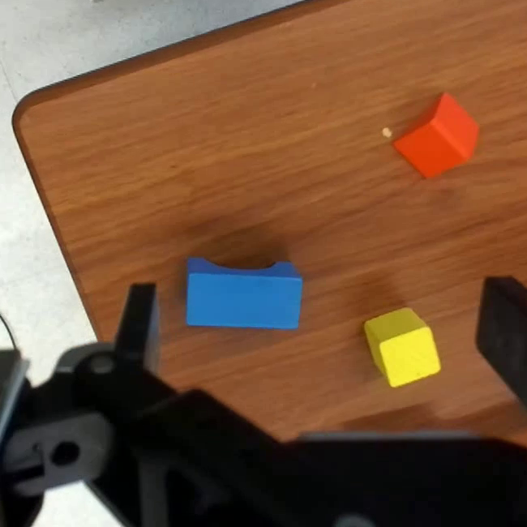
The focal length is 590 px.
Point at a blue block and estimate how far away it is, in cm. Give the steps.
Position in the image: (247, 298)
Edges: (187, 291), (301, 296)
Size in pixels = sqrt((301 - 187)^2 + (296 - 291)^2) = 114 px
Real size ≈ 6.0 cm
Distance = focal length * real size / size in pixels = 590 * 6.0 / 114 = 31.1 cm
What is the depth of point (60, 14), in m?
0.995
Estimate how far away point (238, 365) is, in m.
0.364
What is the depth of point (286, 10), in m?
0.316
